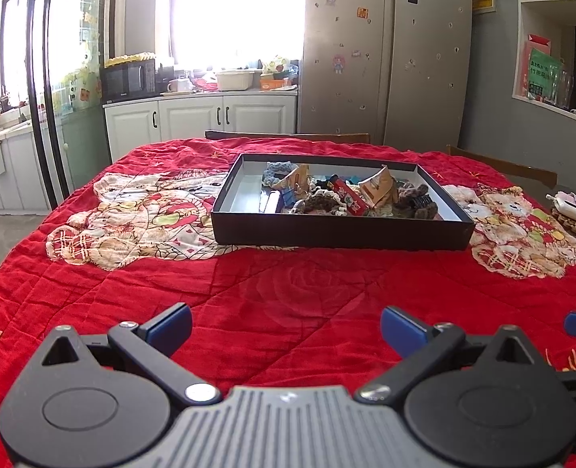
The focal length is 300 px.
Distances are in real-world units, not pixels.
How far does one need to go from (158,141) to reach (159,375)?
2.072 meters

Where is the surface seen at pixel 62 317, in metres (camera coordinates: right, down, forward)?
(-0.219, 0.081, 0.221)

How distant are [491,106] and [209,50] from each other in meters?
1.959

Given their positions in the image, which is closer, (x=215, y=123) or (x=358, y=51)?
(x=358, y=51)

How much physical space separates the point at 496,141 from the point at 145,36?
2.463 m

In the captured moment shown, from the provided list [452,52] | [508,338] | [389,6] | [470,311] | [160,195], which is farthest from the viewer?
[452,52]

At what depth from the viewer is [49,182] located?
137.3 cm

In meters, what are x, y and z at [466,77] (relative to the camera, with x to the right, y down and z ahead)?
(0.970, -0.854, 1.253)

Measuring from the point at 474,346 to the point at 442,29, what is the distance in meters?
1.688

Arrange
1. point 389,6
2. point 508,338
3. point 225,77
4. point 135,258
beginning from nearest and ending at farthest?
point 508,338
point 135,258
point 389,6
point 225,77

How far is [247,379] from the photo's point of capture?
0.636ft

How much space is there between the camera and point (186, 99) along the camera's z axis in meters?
1.691

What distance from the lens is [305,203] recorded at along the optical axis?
15.41 inches

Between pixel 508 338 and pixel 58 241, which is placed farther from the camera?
pixel 58 241

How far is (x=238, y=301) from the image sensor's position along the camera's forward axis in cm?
26.2

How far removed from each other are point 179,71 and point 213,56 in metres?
0.303

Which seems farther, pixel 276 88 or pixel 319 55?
pixel 276 88

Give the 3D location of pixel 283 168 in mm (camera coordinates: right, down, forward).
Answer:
(-7, -107, 482)

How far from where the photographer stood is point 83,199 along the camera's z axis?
41.0 centimetres

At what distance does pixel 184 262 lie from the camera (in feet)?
0.999

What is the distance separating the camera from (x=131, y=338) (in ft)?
0.267

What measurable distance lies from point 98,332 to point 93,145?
217.4cm

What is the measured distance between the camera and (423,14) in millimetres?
1092
